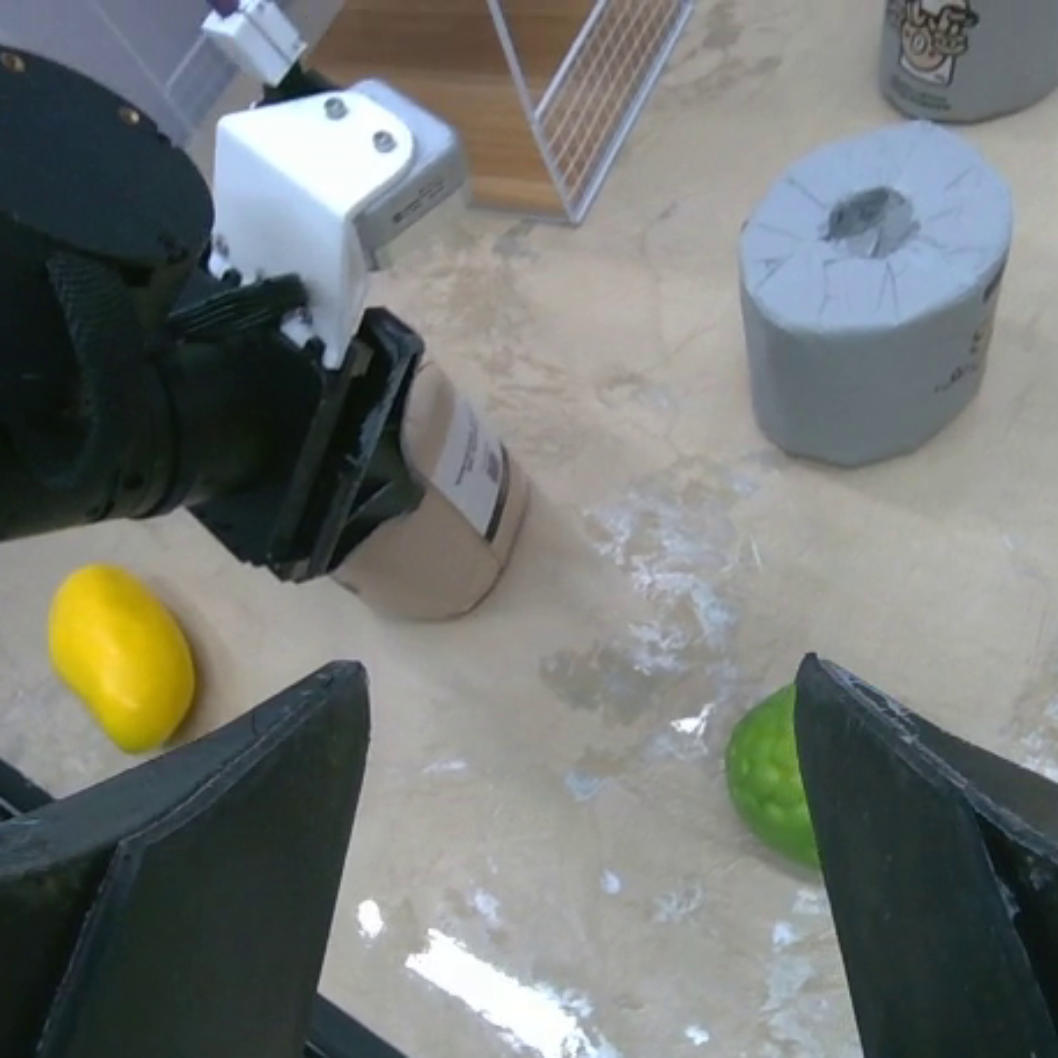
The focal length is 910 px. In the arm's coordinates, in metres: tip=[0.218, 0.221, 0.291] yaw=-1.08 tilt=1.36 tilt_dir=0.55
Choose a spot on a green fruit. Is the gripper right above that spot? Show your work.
Green fruit: at (765, 785)
Going straight down, the gripper lands at: (774, 899)
Offset right in the image ≈ 0.007 m
Offset up in the image ≈ 0.034 m
Image right, in the arm's axes = (cos(yaw), sin(yaw)) = (cos(-1.08), sin(-1.08)) = (0.471, -0.882)
Image up, in the arm's axes = (-sin(yaw), cos(yaw)) = (0.882, 0.471)
Move = offset right * image right + offset up * image up = 0.007 * (0.471, -0.882) + 0.034 * (0.882, 0.471) = (0.033, 0.010) m
New position = tip + move = (0.218, 0.221) + (0.033, 0.010) = (0.251, 0.231) m
Distance to move = sqrt(0.033^2 + 0.010^2) = 0.034 m
Lined up (within 0.02 m)? 0.034 >= 0.02, so no
